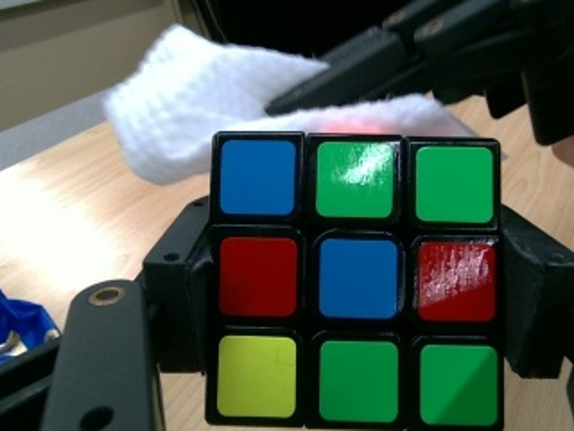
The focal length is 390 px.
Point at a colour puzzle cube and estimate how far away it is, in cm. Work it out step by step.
Location: (354, 329)
Edge pixels: (212, 281), (499, 281)
Size in pixels = 499 - 212 = 287 px
Actual size ≈ 6.1 cm
Distance from the camera = focal length * actual size / size in pixels = 390 * 6.1 / 287 = 8.3 cm
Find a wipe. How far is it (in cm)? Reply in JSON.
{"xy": [203, 85], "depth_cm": 12.3}
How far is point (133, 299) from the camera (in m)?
0.070
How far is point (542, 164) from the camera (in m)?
0.334
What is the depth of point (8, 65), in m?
1.290
